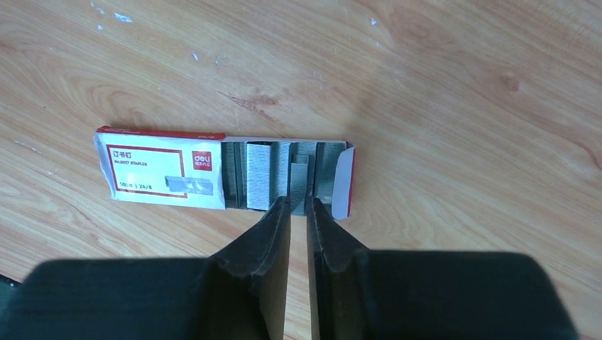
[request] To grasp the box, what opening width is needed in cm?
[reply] 3.9
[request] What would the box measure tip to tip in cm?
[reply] 13.1
